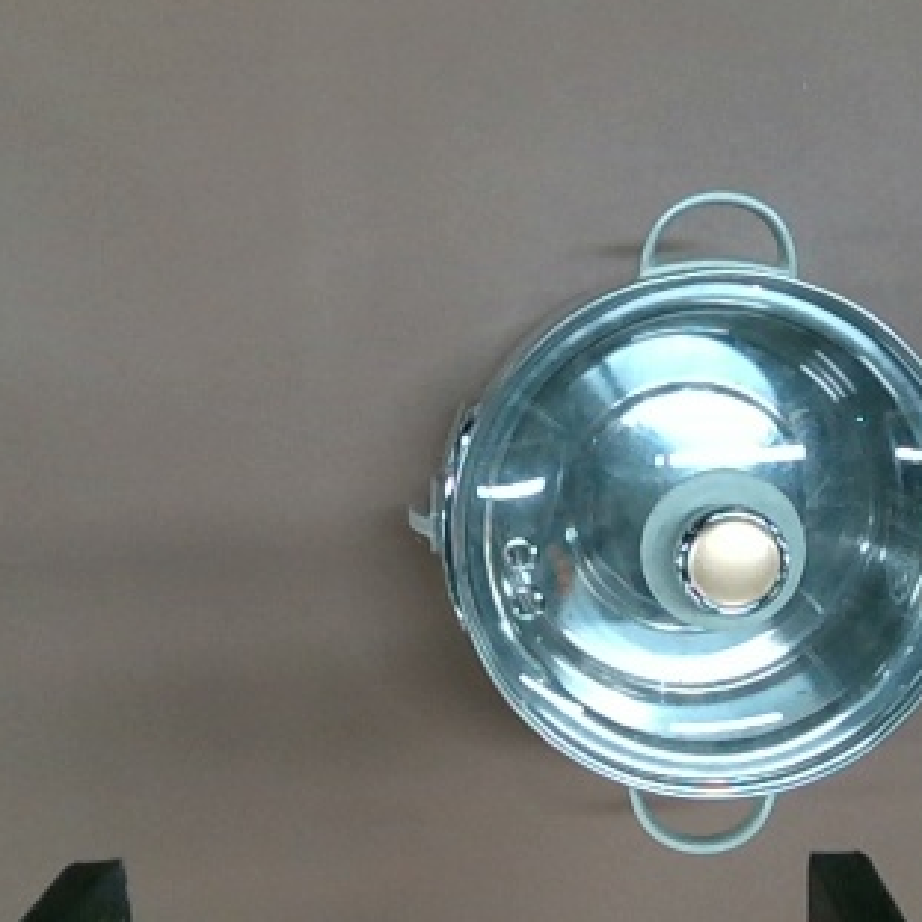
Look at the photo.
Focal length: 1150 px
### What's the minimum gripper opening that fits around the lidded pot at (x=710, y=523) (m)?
0.247 m.

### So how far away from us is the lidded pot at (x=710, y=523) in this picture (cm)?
47.9 cm.

